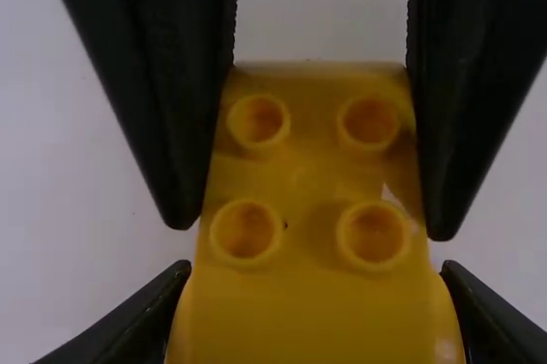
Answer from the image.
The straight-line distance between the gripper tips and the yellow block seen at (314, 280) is 4.2cm.
